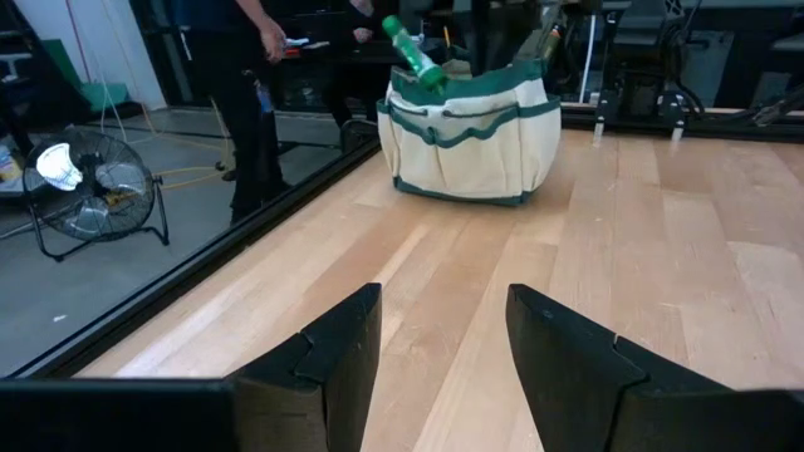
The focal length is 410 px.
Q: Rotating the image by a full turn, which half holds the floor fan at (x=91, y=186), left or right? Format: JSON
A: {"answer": "left"}
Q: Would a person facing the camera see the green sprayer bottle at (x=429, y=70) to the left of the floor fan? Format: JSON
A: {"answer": "yes"}
